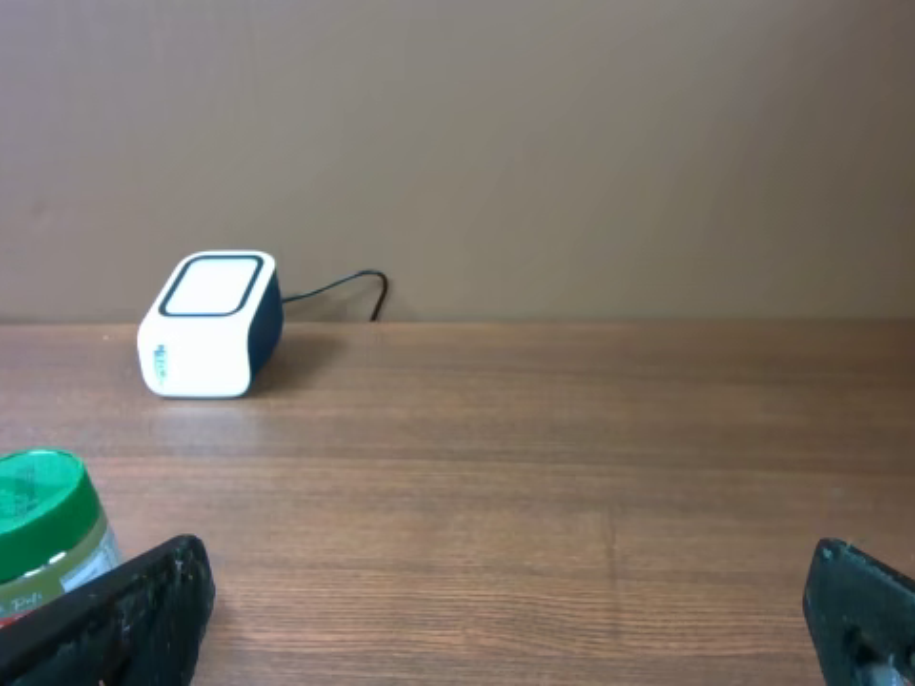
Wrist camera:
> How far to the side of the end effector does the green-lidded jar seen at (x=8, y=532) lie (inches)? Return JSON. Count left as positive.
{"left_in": 8.1}
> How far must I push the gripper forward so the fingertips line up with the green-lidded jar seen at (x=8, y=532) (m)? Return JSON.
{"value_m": 0.122}
